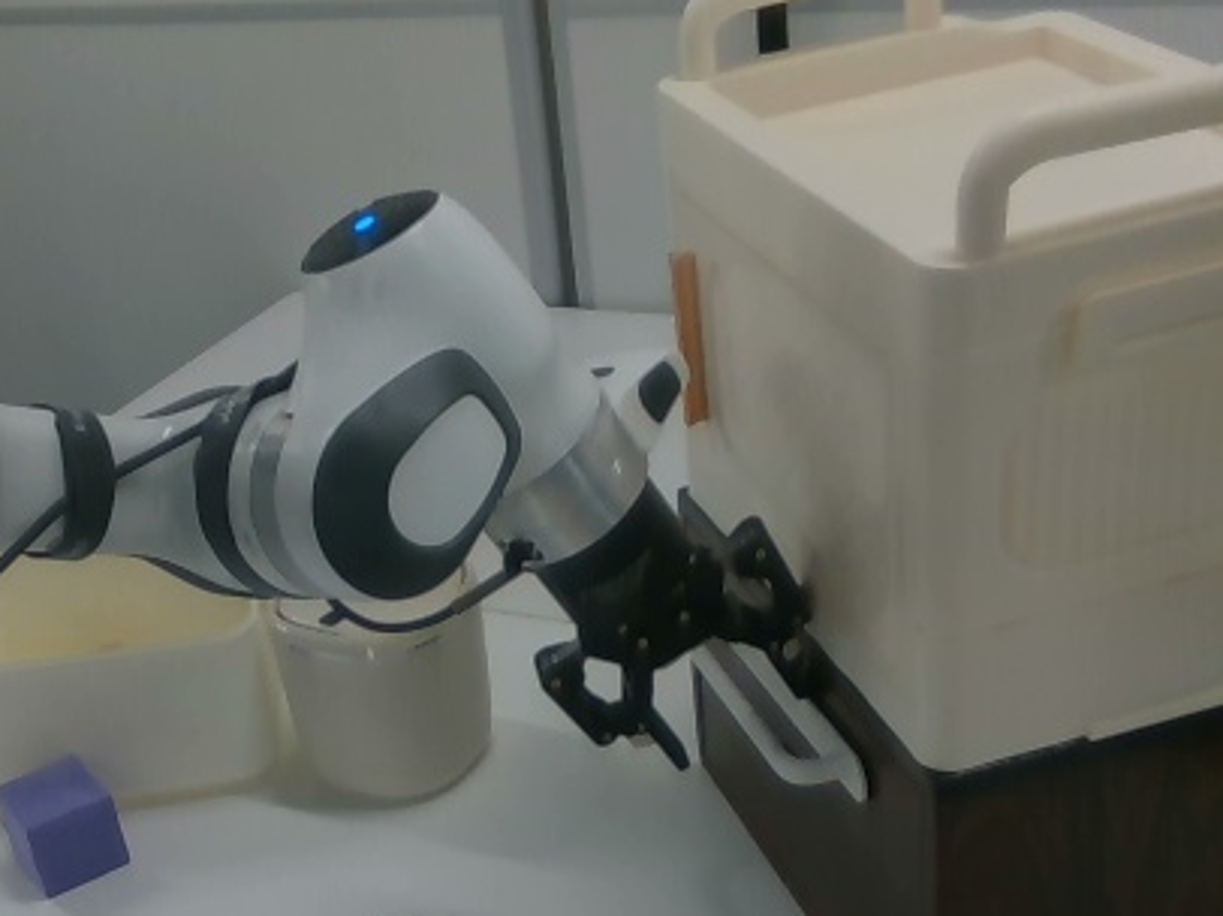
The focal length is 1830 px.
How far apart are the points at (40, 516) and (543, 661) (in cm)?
28.6
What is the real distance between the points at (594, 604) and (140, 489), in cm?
22.6
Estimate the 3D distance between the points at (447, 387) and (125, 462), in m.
0.15
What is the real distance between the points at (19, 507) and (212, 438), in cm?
9.5
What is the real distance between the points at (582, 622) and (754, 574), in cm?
9.2
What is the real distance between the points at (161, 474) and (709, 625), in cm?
28.8
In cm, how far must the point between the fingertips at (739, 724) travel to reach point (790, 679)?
4.3
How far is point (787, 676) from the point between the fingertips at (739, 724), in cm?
4.4
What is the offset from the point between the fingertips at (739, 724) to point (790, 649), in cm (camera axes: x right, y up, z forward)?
2.3, 4.0, -3.4
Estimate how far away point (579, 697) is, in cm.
95.6
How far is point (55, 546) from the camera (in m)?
0.80
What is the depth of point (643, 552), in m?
0.88
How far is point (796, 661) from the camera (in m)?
0.97
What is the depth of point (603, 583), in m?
0.89
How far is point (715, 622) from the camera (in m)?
0.93
